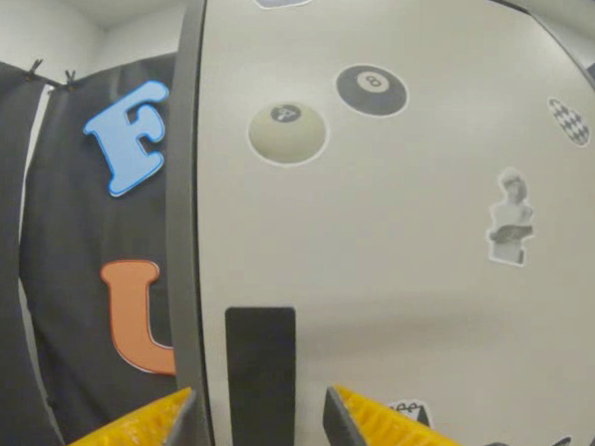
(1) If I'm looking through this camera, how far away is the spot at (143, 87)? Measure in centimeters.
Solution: 80.7 centimeters
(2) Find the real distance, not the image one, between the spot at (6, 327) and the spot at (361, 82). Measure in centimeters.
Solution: 93.3 centimeters
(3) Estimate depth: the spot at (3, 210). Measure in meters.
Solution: 0.615 meters
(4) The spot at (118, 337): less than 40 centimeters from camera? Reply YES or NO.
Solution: NO
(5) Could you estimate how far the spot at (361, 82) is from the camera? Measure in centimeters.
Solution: 17.7 centimeters
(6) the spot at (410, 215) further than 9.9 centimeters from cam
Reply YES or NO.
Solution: YES
